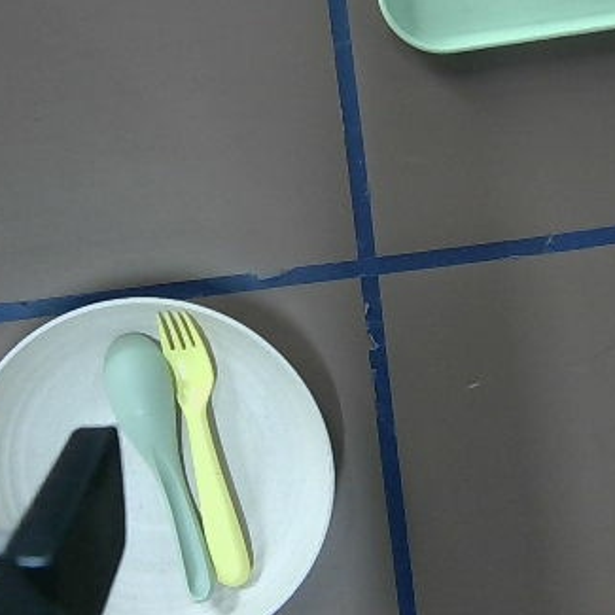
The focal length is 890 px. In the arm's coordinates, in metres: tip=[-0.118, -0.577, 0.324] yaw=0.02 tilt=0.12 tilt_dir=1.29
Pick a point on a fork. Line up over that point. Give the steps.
Fork: pixel (186, 351)
Spot straight below the gripper: (335, 252)
Gap right in the picture ≈ -0.082 m
Gap up in the picture ≈ -0.051 m
Picture right, in the arm's axes = (cos(yaw), sin(yaw)) = (cos(0.02), sin(0.02)) = (1.000, 0.020)
Picture up, in the arm's axes = (-sin(yaw), cos(yaw)) = (-0.020, 1.000)
Move = gap right · picture right + gap up · picture up = -0.082 · (1.000, 0.020) + (-0.051) · (-0.020, 1.000) = (-0.081, -0.053) m
Target = tip + move = (-0.118, -0.577) + (-0.081, -0.053) = (-0.199, -0.630) m
Length of the move = √((-0.081)² + (-0.053)²) = 0.097 m
Already lined up (within 0.02 m)? 0.097 ≥ 0.02, so no
